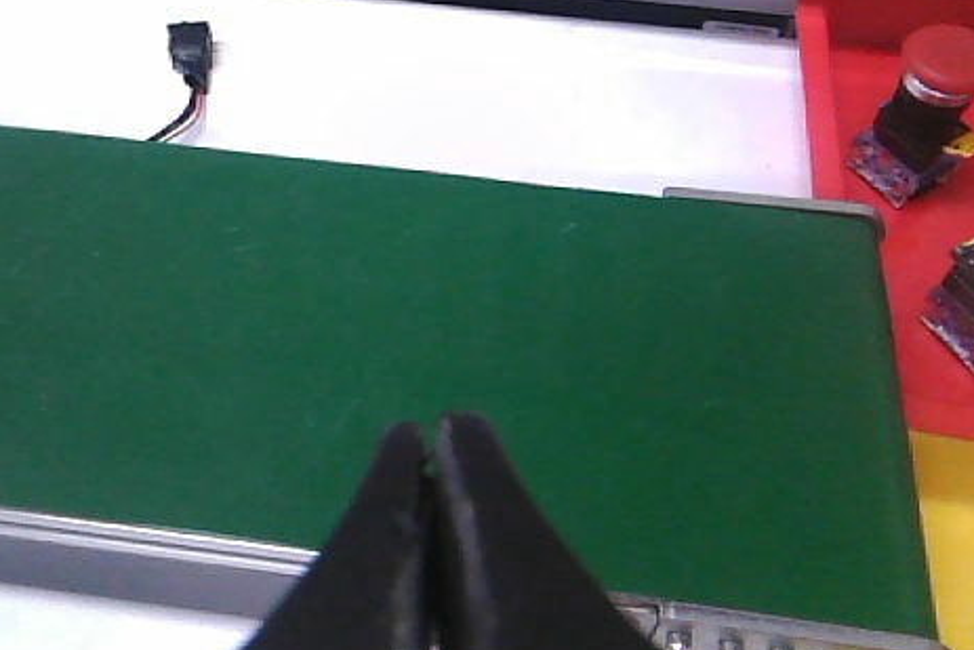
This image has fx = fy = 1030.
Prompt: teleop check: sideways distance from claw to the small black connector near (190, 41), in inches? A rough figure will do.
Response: 5 in left.

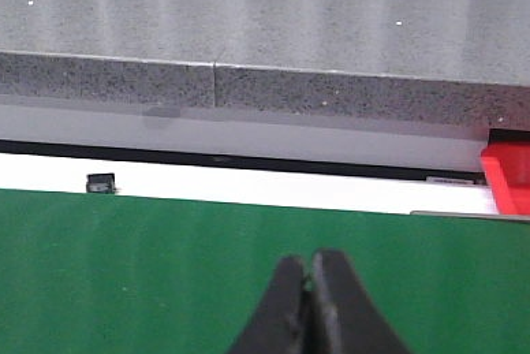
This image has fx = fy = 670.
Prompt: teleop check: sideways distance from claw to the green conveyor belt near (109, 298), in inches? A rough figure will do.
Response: 4 in left.

